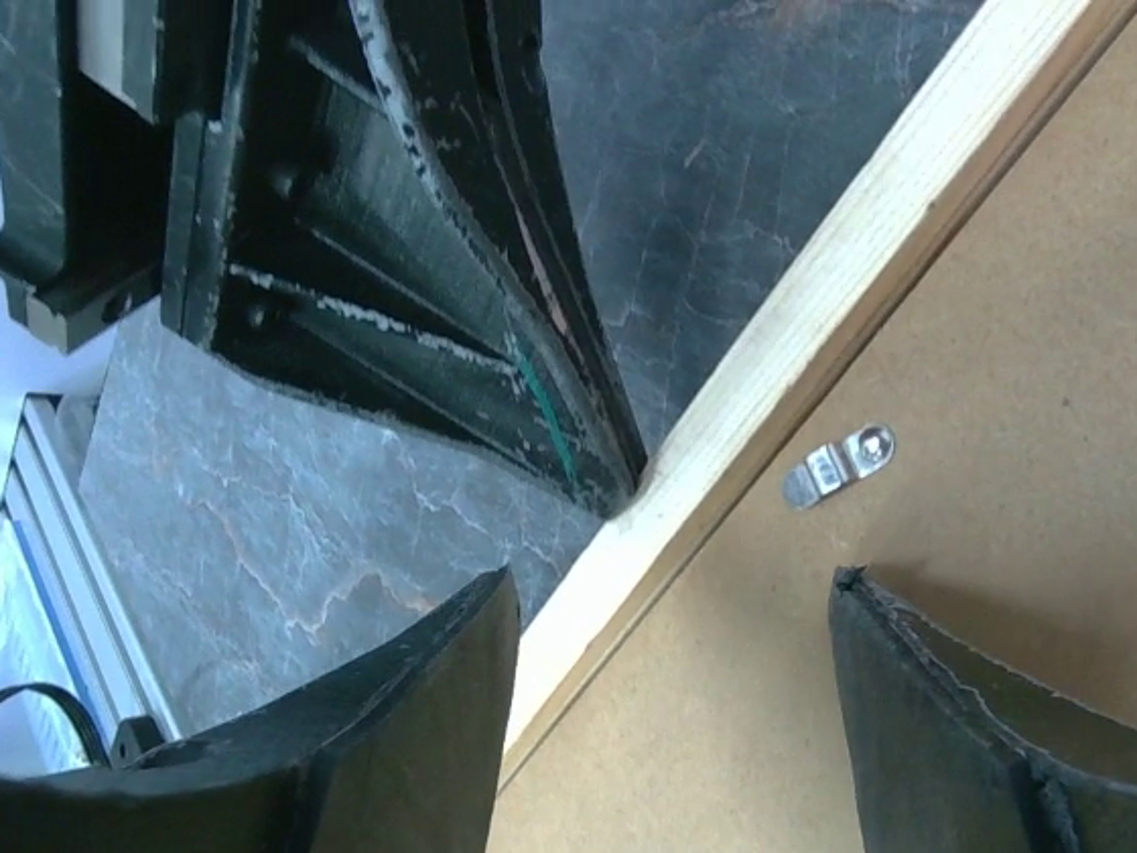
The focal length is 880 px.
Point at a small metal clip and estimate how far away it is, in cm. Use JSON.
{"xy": [845, 462], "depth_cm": 15.3}
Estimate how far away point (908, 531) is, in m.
0.147
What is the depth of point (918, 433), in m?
0.145
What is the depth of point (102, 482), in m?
0.405
